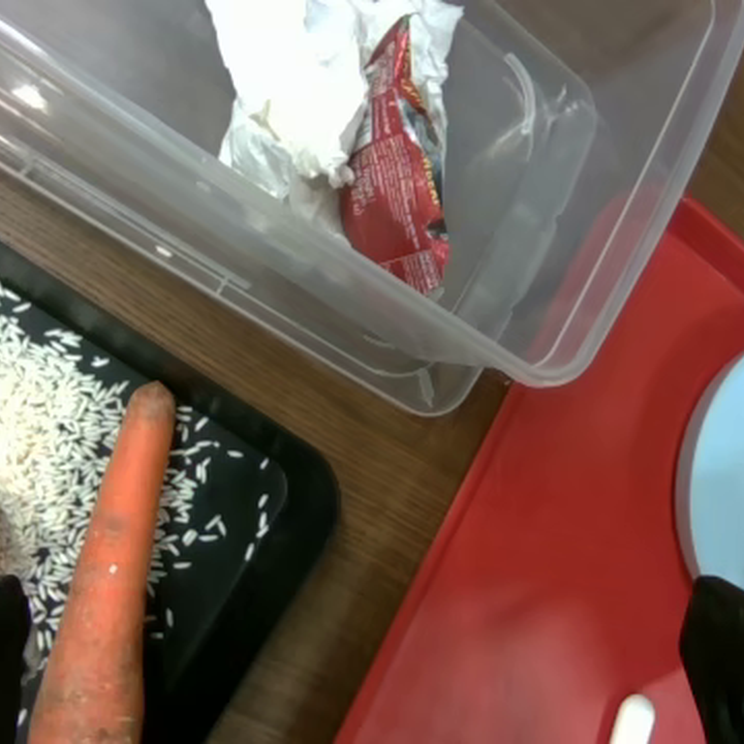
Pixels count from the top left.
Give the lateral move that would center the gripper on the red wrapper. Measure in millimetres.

right: 11 mm

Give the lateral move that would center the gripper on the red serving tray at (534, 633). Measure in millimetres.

right: 83 mm

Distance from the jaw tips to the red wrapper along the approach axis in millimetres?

around 179 mm

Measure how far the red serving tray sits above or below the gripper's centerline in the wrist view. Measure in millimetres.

down: 183 mm

